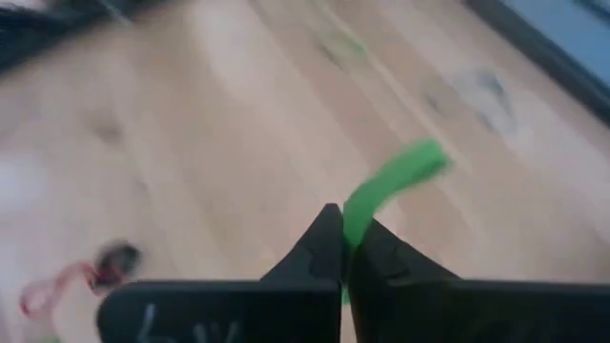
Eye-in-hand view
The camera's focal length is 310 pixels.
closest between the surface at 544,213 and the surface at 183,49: The surface at 544,213
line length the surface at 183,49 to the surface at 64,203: 25.1 centimeters
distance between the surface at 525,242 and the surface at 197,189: 35.0 centimeters
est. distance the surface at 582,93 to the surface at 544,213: 15.0 centimeters
